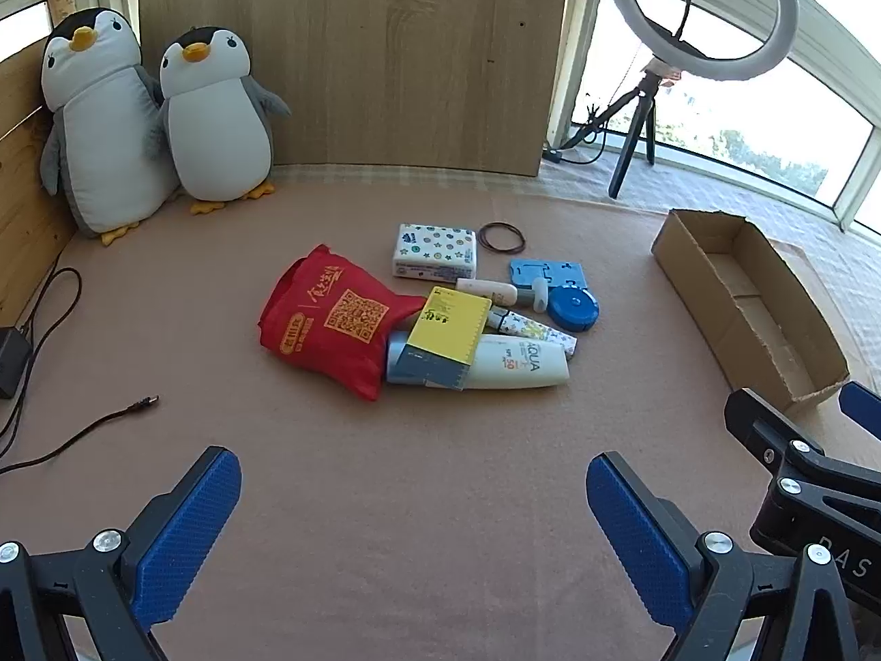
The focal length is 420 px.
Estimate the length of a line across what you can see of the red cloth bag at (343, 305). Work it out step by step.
Physical size ≈ 9.0 cm
Edges: (311, 370), (362, 269)
Size in pixels = √((362 - 311)² + (370 - 269)²) = 113 px
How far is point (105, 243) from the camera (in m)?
0.402
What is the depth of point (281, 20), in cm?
39.1
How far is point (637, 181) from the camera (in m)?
0.568
